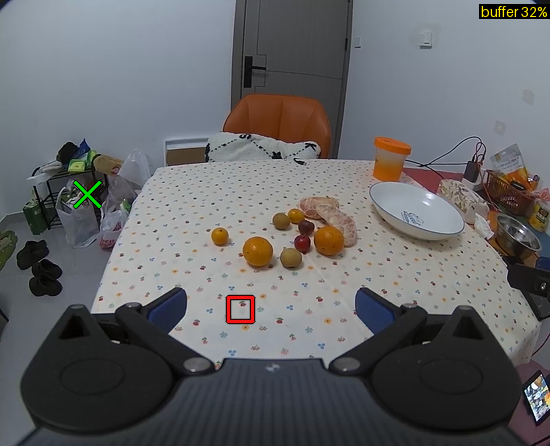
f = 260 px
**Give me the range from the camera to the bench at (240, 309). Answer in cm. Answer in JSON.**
{"result_cm": 27.1}

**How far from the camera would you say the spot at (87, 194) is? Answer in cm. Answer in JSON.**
{"result_cm": 134.4}

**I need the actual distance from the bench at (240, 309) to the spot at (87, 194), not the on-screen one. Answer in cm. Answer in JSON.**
{"result_cm": 162.2}

